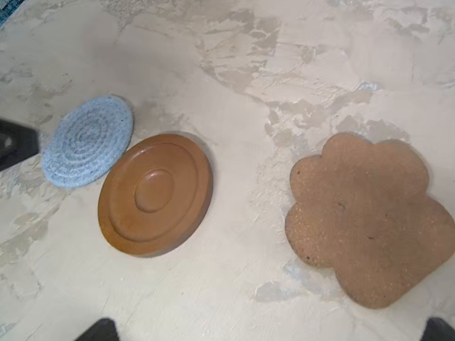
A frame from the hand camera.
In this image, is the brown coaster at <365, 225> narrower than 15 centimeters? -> Yes.
